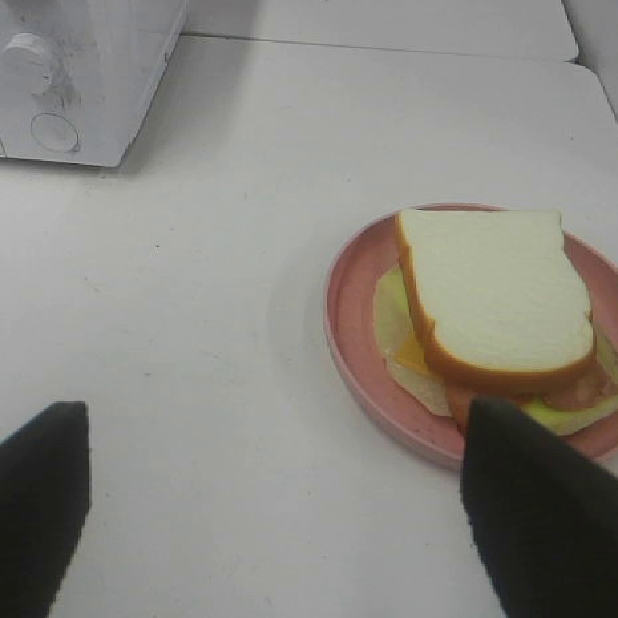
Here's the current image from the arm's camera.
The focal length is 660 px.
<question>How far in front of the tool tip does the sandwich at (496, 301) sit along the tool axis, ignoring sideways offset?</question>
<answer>Roughly 26 cm.</answer>
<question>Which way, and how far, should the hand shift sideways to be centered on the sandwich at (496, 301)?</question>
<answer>14 cm to the right, more or less.</answer>
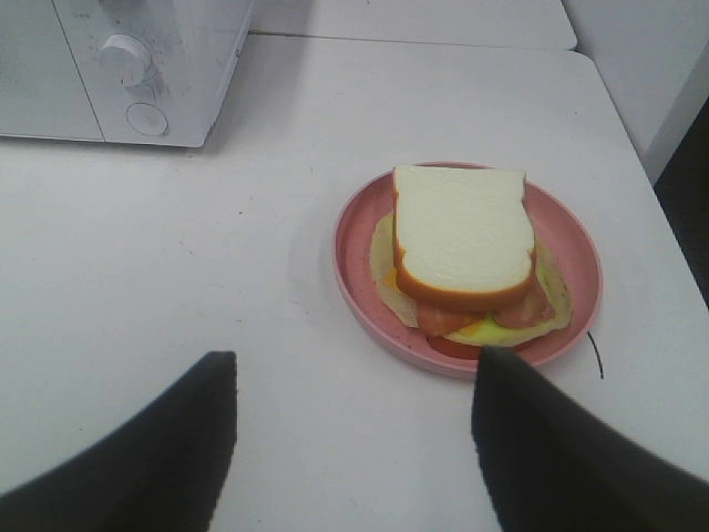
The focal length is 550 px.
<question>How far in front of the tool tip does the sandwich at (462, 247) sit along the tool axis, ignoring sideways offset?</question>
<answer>Roughly 27 cm.</answer>
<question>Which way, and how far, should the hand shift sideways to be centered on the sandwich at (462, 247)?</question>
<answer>8 cm to the right, more or less.</answer>
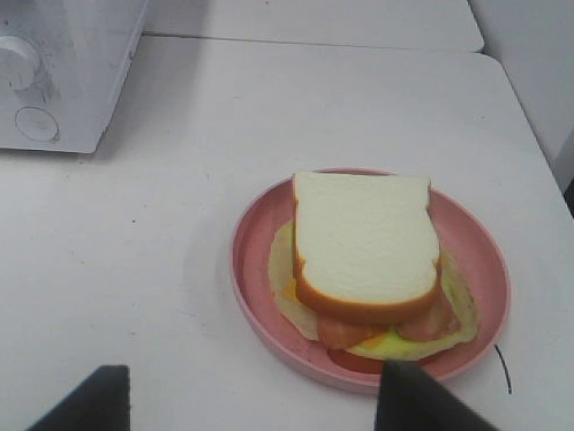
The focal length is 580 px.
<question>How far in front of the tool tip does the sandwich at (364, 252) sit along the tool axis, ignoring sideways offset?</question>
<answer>Roughly 27 cm.</answer>
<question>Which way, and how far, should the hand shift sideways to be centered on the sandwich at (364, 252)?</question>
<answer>8 cm to the right, more or less.</answer>
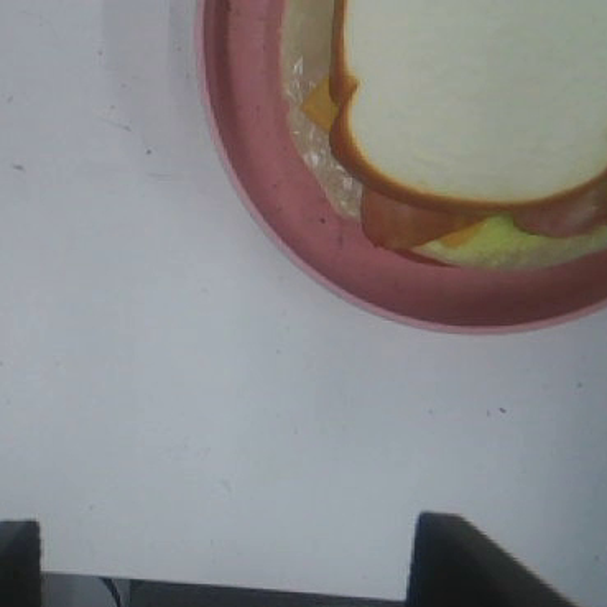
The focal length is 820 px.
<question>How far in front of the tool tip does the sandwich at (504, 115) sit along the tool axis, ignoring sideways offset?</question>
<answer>Roughly 18 cm.</answer>
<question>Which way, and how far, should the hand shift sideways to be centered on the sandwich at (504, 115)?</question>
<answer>9 cm to the right, more or less.</answer>
